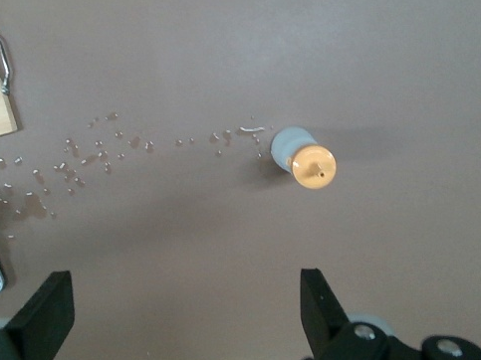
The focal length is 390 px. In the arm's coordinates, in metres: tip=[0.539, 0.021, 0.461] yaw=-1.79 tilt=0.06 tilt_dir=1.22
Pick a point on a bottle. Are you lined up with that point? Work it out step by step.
Bottle: at (298, 153)
Going straight down, the gripper lands at: (222, 140)
Gap right in the picture ≈ 0.097 m
Gap up in the picture ≈ 0.001 m
Picture right, in the arm's axes = (cos(yaw), sin(yaw)) = (cos(-1.79), sin(-1.79)) = (-0.217, -0.976)
Picture up, in the arm's axes = (-sin(yaw), cos(yaw)) = (0.976, -0.217)
Move = gap right × picture right + gap up × picture up = 0.097 × (-0.217, -0.976) + 0.001 × (0.976, -0.217) = (-0.020, -0.095) m
Target = tip + move = (0.539, 0.021) + (-0.020, -0.095) = (0.519, -0.074) m
Distance to move = √((-0.020)² + (-0.095)²) = 0.097 m
Lined up (within 0.02 m)? 0.097 ≥ 0.02, so no
